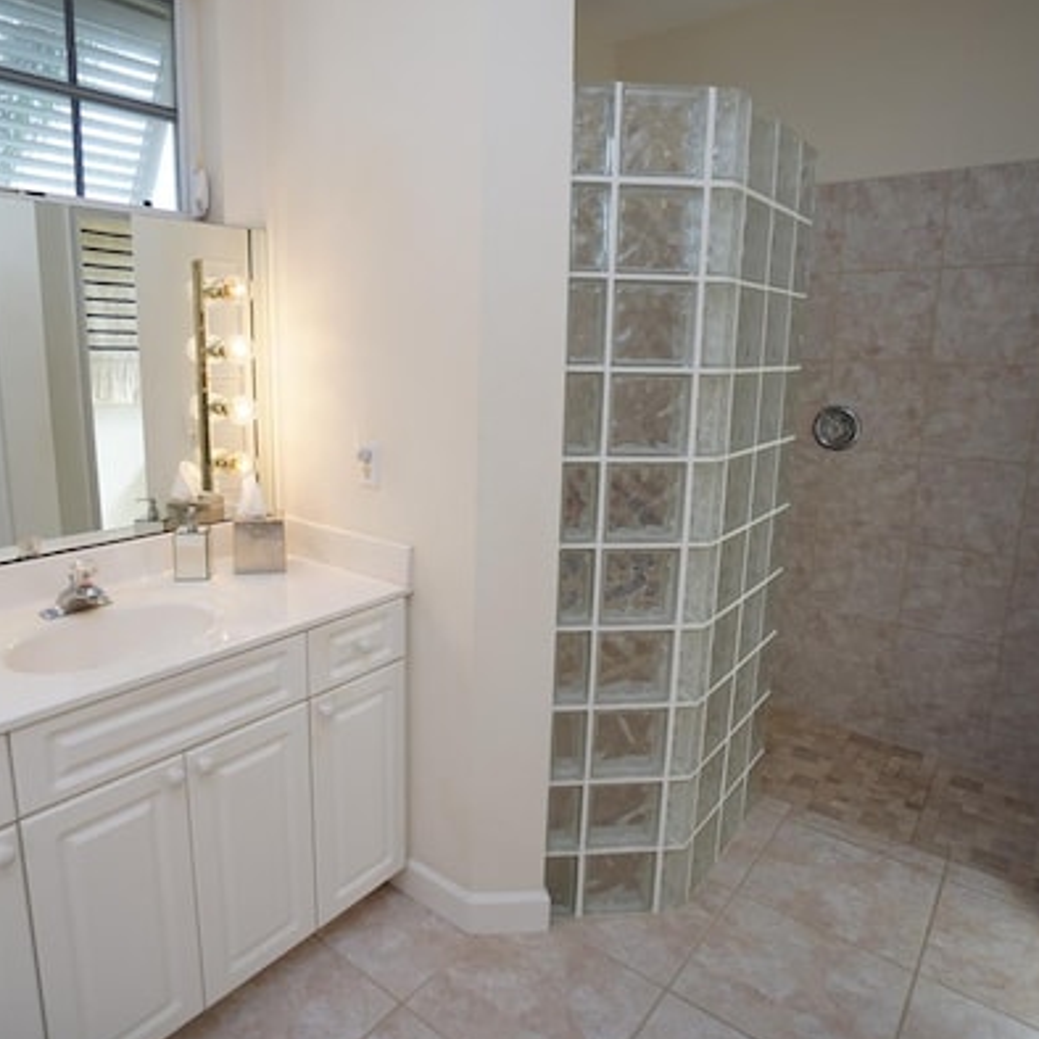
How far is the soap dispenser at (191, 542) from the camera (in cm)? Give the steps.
Edges: (190, 502), (192, 582)
Actual span ≈ 20.2 cm
Span in the image = √((192 − 190)² + (582 − 502)²) = 80 px
Focal length ≈ 750 px
Distance = focal length × actual span ÷ span in the image = 750 × 20.2 ÷ 80 = 189.4 cm
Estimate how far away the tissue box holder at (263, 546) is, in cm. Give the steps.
Edges: (260, 517), (260, 574)
Actual span ≈ 14.5 cm
Span in the image = 574 − 517 = 57 px
Distance = focal length × actual span ÷ span in the image = 750 × 14.5 ÷ 57 = 190.8 cm
